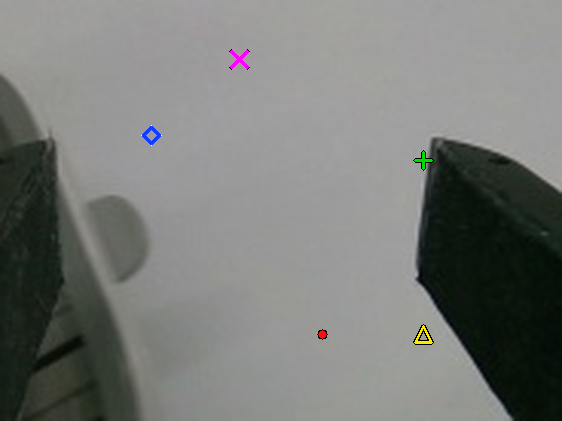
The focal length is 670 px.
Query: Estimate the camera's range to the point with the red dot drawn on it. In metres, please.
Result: 0.194 m
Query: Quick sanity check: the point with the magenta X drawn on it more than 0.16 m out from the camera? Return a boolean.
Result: true
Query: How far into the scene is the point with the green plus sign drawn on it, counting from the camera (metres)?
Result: 0.233 m
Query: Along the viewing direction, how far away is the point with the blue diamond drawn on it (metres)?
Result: 0.217 m
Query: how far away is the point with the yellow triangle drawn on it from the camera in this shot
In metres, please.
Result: 0.201 m
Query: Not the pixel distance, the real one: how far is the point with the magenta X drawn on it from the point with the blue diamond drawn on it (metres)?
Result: 0.048 m
